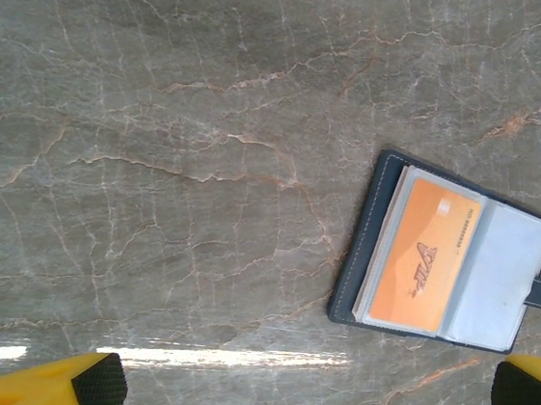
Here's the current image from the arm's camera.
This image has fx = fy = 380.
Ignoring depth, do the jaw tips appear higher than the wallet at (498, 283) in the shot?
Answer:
no
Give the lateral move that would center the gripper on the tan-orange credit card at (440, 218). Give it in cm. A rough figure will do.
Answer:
right by 8 centimetres
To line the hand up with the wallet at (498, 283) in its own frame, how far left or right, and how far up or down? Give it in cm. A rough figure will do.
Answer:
right by 13 centimetres, down by 7 centimetres
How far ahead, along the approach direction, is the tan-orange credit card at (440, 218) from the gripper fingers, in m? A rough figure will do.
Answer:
0.14 metres
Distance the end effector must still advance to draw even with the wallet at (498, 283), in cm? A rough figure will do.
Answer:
14 centimetres
